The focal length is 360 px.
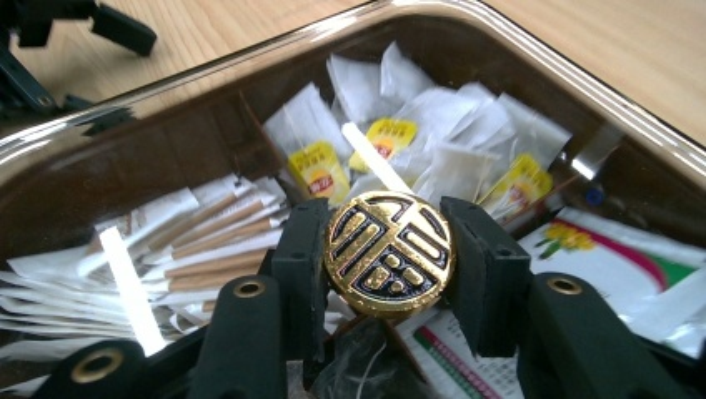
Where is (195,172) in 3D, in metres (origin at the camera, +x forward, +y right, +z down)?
(0.197, -0.085, -0.015)

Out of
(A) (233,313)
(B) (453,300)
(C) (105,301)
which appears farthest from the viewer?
(C) (105,301)

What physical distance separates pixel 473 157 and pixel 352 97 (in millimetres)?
71

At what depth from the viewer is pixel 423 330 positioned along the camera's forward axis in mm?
153

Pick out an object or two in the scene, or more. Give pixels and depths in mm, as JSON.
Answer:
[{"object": "coin", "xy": [388, 253], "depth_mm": 88}]

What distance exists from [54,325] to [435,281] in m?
0.14

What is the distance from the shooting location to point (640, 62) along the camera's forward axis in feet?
0.88

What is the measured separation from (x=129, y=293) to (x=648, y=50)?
1.216 feet

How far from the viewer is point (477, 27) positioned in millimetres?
192

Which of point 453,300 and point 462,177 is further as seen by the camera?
point 462,177

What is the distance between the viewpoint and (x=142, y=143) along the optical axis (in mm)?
169

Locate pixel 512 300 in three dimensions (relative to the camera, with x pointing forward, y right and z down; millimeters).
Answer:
(73, 32, 20)

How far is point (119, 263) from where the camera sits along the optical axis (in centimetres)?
15.3

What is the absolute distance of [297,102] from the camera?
190 mm

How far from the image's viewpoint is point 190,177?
19.7 centimetres

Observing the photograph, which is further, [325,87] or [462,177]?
[325,87]

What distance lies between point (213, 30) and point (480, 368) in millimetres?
316

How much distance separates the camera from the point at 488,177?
0.16m
